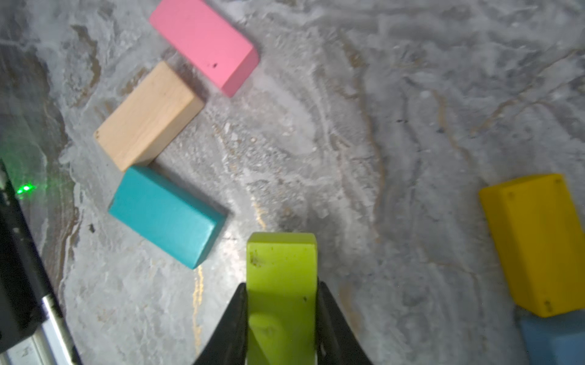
the surface at (107, 110) vs the lime green block at (282, 262) closest:
the lime green block at (282, 262)
the teal block at (168, 215) distance from viewpoint:
11.2 cm
the plain wood block at (148, 116) / the pink block at (204, 44) distance:
4.9 cm
lens-to-plain wood block at (148, 116) distance:
11.5 cm
depth reading for the surface at (104, 192):
12.7 cm
Distance (the teal block at (168, 215), the lime green block at (282, 262)):
7.2 cm
direct distance the surface at (83, 172)–the surface at (242, 163):
10.2 cm
